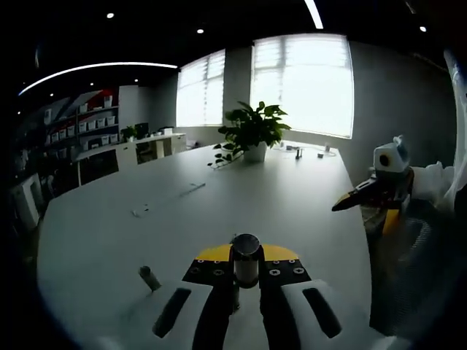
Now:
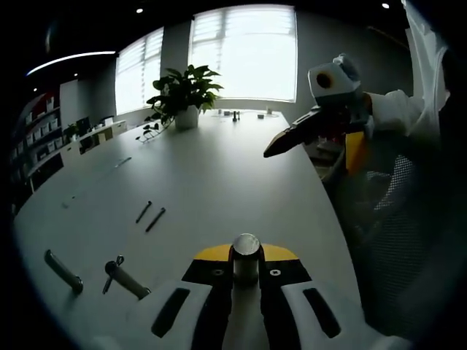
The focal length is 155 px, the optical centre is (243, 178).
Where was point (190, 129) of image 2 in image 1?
[258, 163]
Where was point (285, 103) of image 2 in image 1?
[342, 140]
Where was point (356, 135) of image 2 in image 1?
[394, 211]
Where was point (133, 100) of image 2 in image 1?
[194, 116]
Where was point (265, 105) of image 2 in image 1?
[324, 141]
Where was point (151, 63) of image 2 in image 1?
[214, 84]
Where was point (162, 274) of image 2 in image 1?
[249, 290]
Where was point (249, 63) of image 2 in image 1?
[309, 95]
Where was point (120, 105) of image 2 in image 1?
[181, 118]
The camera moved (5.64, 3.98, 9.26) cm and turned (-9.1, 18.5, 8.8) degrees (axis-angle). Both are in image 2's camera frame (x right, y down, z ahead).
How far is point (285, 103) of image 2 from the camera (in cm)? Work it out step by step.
Same point in image 1: (342, 140)
Lens distortion: too large to triangulate
Depth ~ 209.4 cm
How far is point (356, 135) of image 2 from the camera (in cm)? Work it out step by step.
Same point in image 1: (394, 211)
Lens distortion: too large to triangulate
Depth ~ 15.2 cm
